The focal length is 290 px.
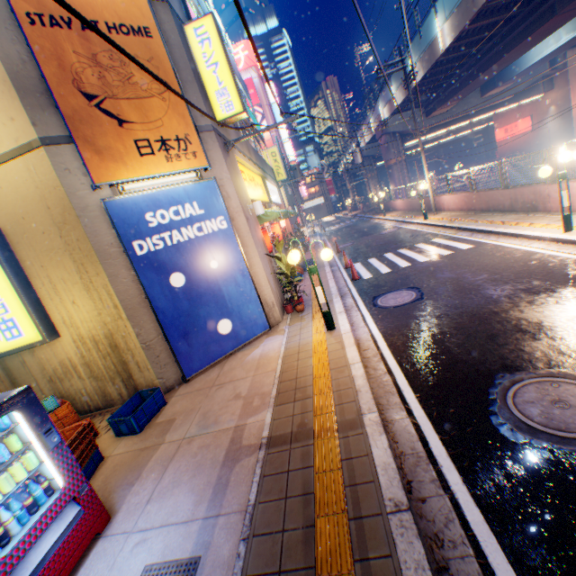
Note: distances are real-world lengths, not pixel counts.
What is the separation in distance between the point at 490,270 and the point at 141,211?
9.04 m

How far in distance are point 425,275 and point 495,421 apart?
6.34 m

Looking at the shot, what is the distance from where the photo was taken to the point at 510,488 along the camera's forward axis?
2.80m

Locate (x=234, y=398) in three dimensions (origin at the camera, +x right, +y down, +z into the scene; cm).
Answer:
(-104, 215, 561)

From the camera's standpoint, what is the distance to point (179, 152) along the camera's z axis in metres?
6.90

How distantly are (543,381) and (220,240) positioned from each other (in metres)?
6.79

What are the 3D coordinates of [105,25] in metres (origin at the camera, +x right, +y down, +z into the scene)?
(-3.81, -5.48, 6.02)

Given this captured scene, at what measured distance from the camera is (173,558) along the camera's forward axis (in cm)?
301

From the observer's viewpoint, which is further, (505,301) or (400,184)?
(400,184)

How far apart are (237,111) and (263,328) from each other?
20.4 feet

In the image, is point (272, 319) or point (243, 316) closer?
point (243, 316)

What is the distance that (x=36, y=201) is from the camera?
19.1 ft

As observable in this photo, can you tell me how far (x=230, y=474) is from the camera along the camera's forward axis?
3826mm

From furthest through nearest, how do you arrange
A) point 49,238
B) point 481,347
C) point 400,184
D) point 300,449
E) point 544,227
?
point 400,184 → point 544,227 → point 49,238 → point 481,347 → point 300,449

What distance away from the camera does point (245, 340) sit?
7871 mm

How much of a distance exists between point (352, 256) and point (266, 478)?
13.8m

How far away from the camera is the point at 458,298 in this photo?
22.9 ft

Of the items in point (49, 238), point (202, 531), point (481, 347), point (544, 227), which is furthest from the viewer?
point (544, 227)

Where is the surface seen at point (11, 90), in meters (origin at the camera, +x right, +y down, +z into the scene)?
(-5.10, -3.64, 5.31)

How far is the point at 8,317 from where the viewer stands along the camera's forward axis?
621 cm

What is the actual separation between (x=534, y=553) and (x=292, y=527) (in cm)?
204

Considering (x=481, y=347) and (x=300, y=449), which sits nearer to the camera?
(x=300, y=449)

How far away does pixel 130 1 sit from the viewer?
6.31 meters
